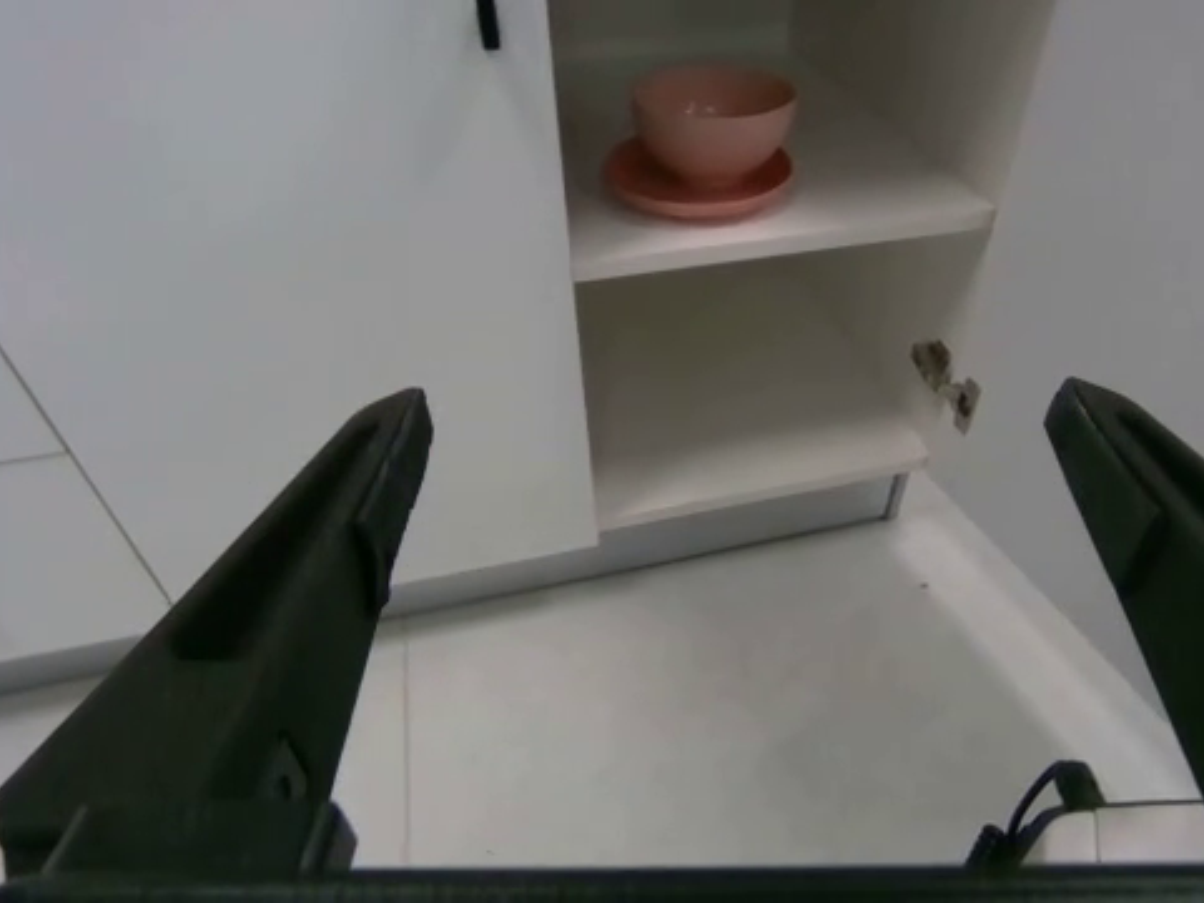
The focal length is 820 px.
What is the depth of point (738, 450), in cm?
87.5
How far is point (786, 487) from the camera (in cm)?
84.7
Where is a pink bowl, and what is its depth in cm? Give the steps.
Location: (731, 141)
Edge pixels: (635, 126), (788, 126)
Size in pixels = 788 − 635 = 153 px
Actual size ≈ 12.8 cm
Distance from the camera = focal length × actual size / size in pixels = 820 × 12.8 / 153 = 68.6 cm
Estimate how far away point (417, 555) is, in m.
0.741
